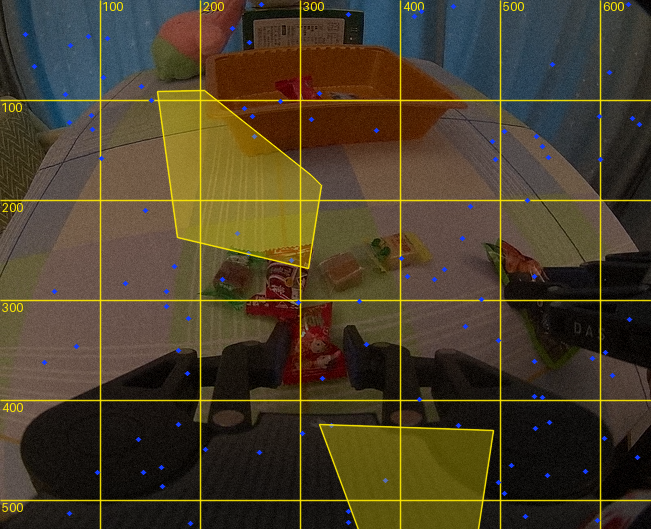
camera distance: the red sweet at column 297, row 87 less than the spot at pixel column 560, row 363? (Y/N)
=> N
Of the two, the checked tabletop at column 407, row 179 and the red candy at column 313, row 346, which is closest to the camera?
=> The red candy
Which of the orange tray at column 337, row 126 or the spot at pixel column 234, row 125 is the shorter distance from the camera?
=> The spot at pixel column 234, row 125
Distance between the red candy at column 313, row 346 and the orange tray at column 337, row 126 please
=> 8.7 inches
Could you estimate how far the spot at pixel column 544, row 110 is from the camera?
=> 28.8 inches
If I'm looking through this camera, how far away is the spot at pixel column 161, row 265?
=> 7.9 inches
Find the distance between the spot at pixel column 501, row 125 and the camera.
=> 15.8 inches
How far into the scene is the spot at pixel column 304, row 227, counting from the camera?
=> 9.1 inches
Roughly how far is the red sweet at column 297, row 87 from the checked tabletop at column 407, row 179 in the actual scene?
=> 7.0 inches
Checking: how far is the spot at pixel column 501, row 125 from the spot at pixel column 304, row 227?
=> 16.1 inches
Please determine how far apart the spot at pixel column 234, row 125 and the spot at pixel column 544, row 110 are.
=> 41.5 inches
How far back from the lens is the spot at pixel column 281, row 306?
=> 6.6 inches
